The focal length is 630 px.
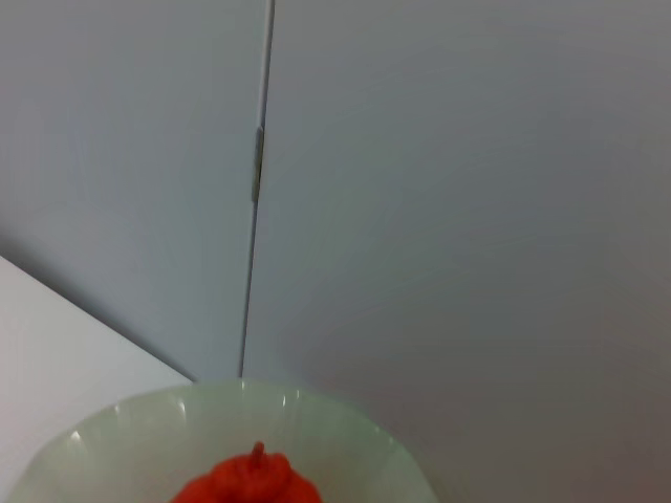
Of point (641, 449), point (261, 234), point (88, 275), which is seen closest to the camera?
point (641, 449)

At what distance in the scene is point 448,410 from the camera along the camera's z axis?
343mm

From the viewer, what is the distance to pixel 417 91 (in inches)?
11.93

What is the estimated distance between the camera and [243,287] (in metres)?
0.422

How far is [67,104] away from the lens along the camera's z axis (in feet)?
1.646

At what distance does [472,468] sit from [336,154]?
7.27 inches

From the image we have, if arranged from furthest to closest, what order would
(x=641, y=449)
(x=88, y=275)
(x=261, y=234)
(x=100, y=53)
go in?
1. (x=88, y=275)
2. (x=100, y=53)
3. (x=261, y=234)
4. (x=641, y=449)

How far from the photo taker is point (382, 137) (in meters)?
0.322

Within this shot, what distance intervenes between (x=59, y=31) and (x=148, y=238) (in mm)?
170

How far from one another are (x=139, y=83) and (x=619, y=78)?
31.3 centimetres

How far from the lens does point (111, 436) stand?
352 mm

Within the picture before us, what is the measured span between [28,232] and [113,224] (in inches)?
5.86

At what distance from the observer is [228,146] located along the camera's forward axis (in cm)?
39.6

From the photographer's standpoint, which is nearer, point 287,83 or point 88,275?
point 287,83

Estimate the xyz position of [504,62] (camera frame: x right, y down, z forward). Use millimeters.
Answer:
(69, -82, 273)

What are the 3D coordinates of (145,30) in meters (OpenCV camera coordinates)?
(-0.129, -0.145, 0.418)

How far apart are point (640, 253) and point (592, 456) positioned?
10.2cm

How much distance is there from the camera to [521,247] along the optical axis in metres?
0.291

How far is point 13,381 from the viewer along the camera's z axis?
45.6 centimetres

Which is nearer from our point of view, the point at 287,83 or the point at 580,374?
the point at 580,374

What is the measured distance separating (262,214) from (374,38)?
132 millimetres

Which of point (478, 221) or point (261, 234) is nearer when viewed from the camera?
point (478, 221)

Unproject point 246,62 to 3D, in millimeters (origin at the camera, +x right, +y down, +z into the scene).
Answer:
(-55, -110, 368)
